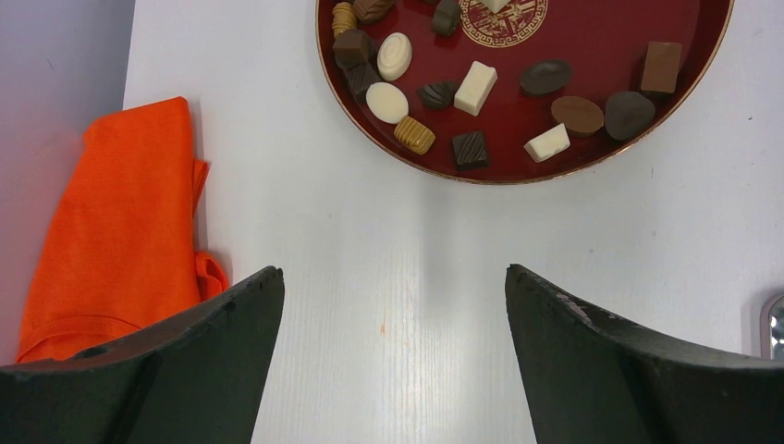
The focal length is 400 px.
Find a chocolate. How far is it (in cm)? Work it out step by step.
Position in the image: (630, 110)
Opposite edges: (630, 92), (630, 138)
Size in pixels = 138 - 92 = 46 px
True size ~ 3.2 cm
Distance from the camera = focal length * true size / size in pixels = 400 * 3.2 / 46 = 27.8 cm
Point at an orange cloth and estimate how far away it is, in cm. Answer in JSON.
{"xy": [123, 275], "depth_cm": 35.1}
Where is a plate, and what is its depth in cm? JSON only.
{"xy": [594, 34], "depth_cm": 30.1}
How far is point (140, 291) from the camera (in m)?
0.347
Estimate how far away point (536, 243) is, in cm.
29.7
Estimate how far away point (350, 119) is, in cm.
31.1
